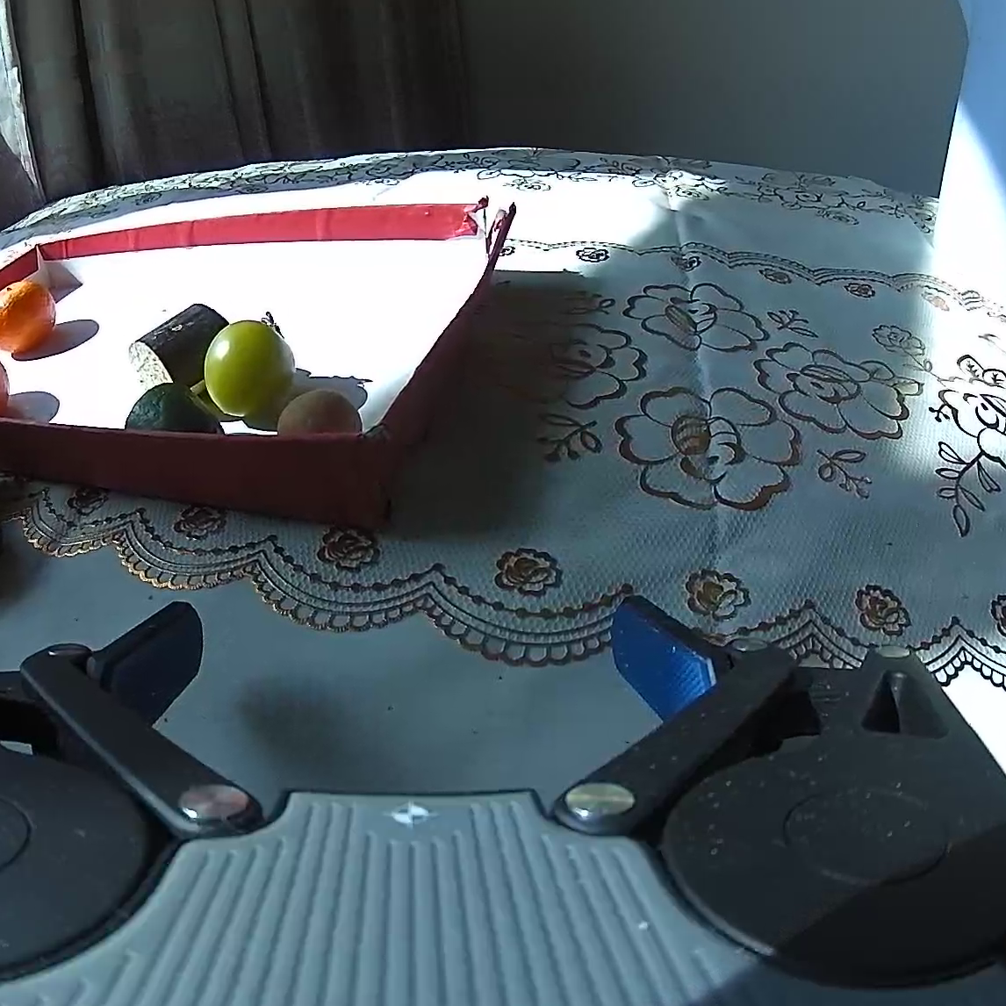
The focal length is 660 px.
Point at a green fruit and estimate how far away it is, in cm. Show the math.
Pixel: (250, 368)
Endpoints: (218, 334), (273, 401)
Apparent span = √((273 − 218)² + (401 − 334)²) = 87 px
Actual span ≈ 3.2 cm
Depth = focal length × actual span / apparent span = 660 × 3.2 / 87 = 24.3 cm
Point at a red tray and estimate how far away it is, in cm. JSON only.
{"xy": [309, 478], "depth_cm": 18.2}
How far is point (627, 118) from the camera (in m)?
1.026
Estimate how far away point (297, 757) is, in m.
0.137
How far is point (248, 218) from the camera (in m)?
0.344
